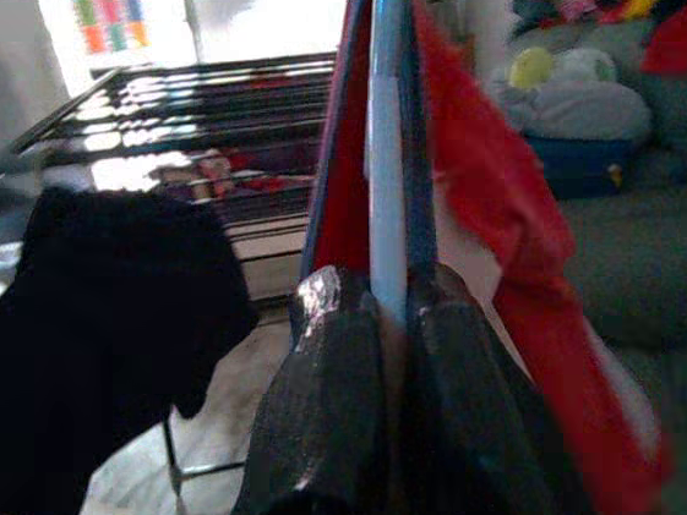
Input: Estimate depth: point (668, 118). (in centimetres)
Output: It's 94.8 centimetres away.
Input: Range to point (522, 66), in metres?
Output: It's about 1.110 metres away.
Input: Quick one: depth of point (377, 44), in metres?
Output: It's 0.112 metres away.
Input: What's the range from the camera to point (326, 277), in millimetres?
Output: Around 82 millimetres.
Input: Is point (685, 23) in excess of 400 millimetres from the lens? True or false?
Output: True.
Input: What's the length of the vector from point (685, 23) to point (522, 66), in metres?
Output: Roughly 0.305 metres.
